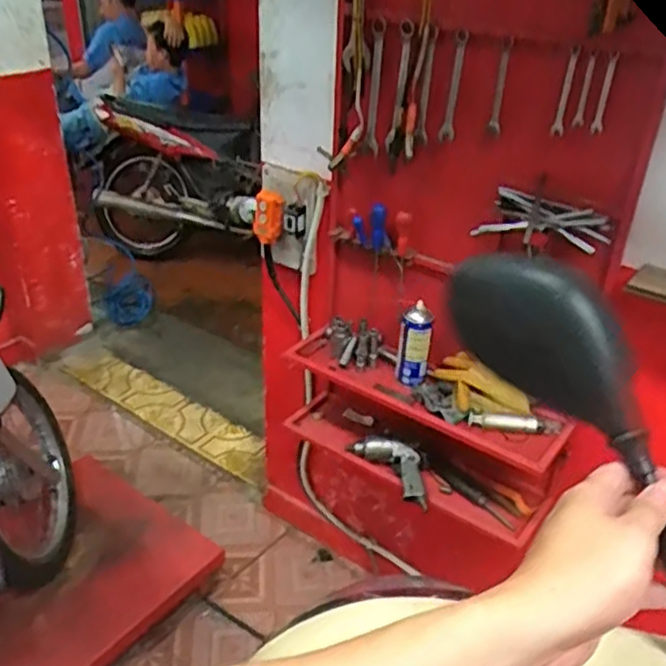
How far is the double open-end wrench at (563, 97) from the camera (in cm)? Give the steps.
Edge pixels: (574, 47), (555, 135)
Actual span across the line of sight ≈ 14.2 cm
Apparent span = √((574 − 555)² + (135 − 47)²) = 90 px
Focal length ≈ 700 px
Depth = focal length × actual span / apparent span = 700 × 14.2 / 90 = 110.4 cm
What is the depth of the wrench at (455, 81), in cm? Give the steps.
Edge pixels: (465, 30), (445, 140)
Actual span across the line of sight ≈ 19.3 cm
Apparent span = √((465 − 445)² + (140 − 30)²) = 112 px
Depth = focal length × actual span / apparent span = 700 × 19.3 / 112 = 120.6 cm
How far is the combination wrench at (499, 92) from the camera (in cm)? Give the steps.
Edge pixels: (507, 39), (492, 135)
Actual span across the line of sight ≈ 15.8 cm
Apparent span = √((507 − 492)² + (135 − 39)²) = 97 px
Depth = focal length × actual span / apparent span = 700 × 15.8 / 97 = 114.0 cm
